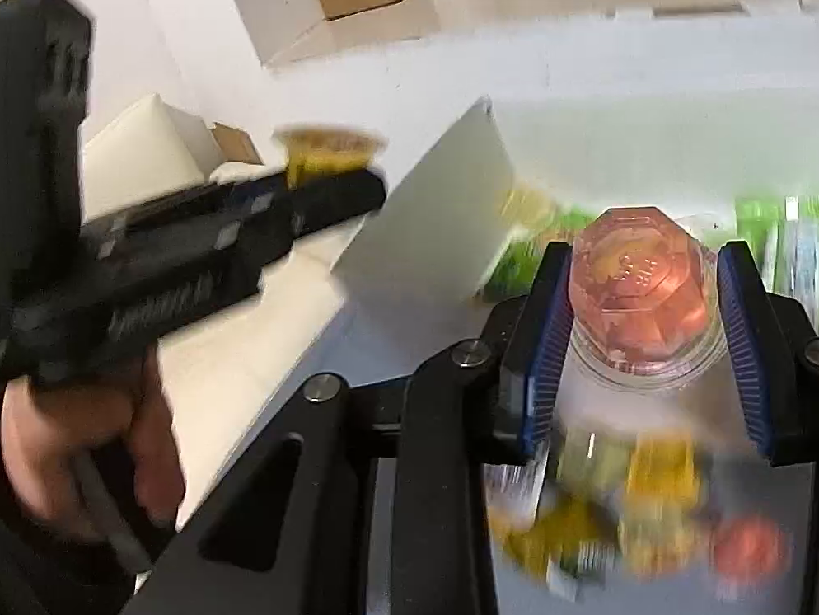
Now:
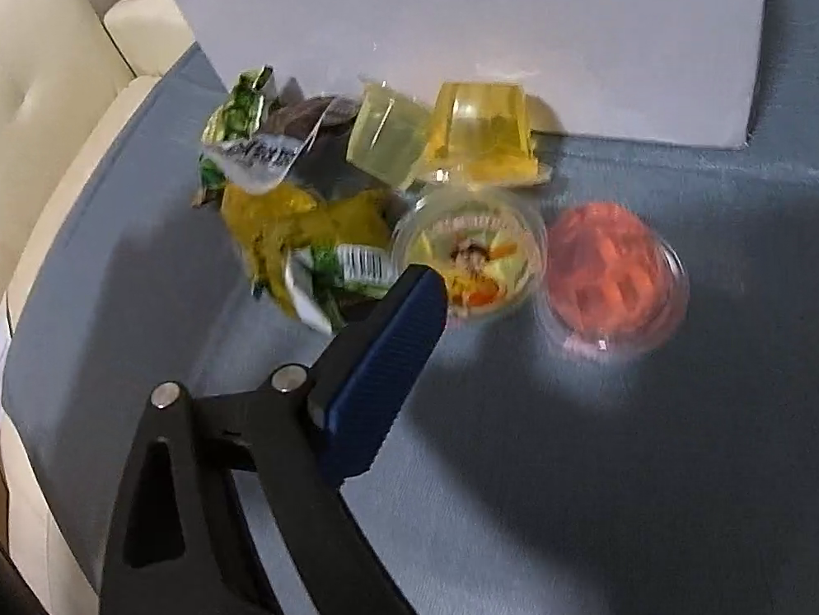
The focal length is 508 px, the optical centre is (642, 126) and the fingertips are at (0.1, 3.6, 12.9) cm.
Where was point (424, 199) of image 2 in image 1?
[625, 515]
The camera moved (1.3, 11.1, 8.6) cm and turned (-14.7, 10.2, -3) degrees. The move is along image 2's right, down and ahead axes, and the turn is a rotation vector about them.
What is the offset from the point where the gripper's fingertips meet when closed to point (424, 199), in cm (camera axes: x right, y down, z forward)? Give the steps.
Same point in image 1: (625, 515)
Lens distortion: too large to triangulate
Estimated depth ≈ 13.5 cm
Right of the camera ≈ -6.2 cm
Down from the camera ≈ 2.1 cm
Offset = (right, down, depth) − fingertips = (-6.2, 2.1, 13.5) − (0.1, 3.6, 12.9) = (-6.3, -1.5, 0.6) cm
Is that point where the fingertips would close? no
